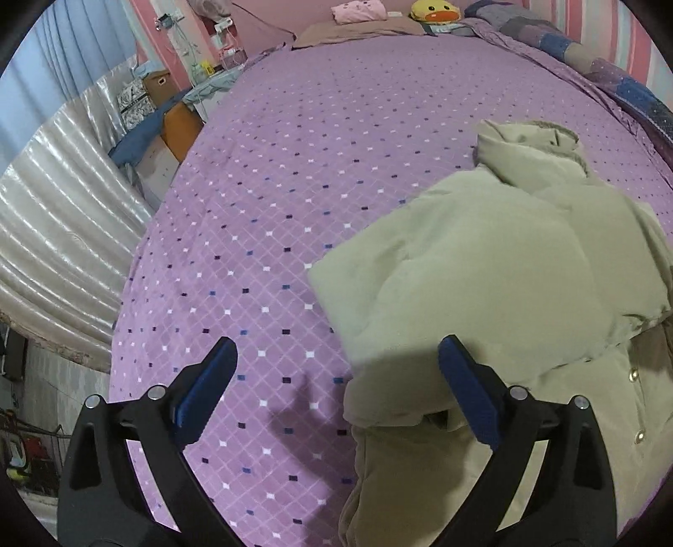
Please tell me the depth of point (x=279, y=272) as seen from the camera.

300 millimetres

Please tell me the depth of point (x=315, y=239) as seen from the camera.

314 millimetres

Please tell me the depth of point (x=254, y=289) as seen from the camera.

294 millimetres

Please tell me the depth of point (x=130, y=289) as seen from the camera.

360 millimetres

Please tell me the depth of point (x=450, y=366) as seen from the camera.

100 millimetres

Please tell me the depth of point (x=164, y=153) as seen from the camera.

1270 millimetres

